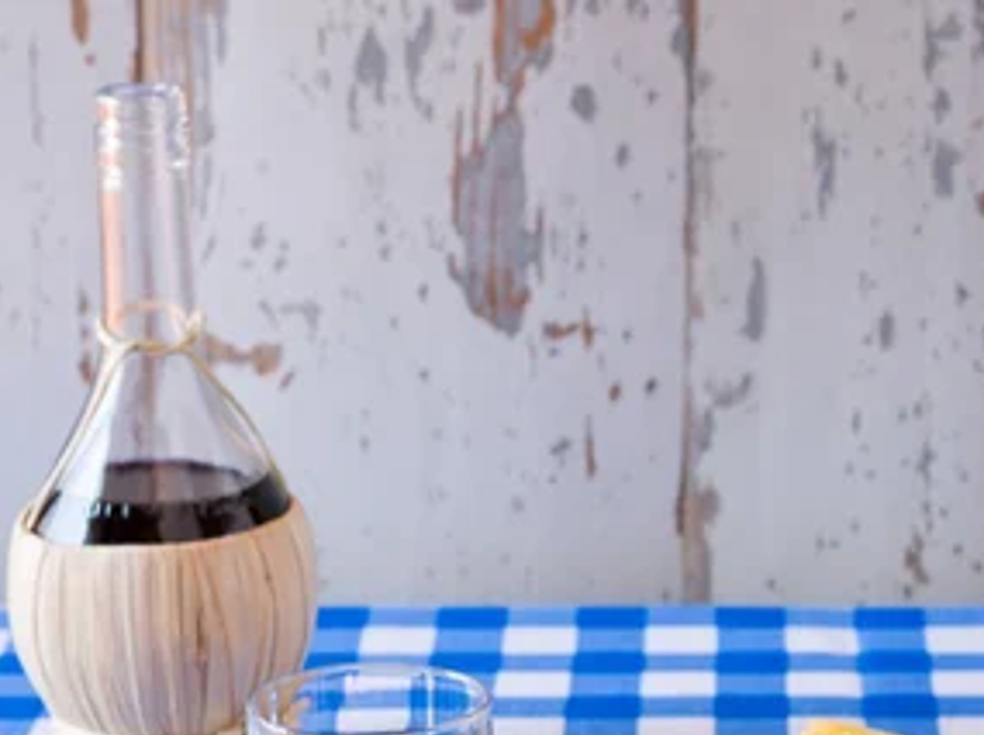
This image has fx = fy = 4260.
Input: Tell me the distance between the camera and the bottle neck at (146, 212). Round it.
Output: 1.3m or so.
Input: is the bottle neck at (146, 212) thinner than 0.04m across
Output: yep
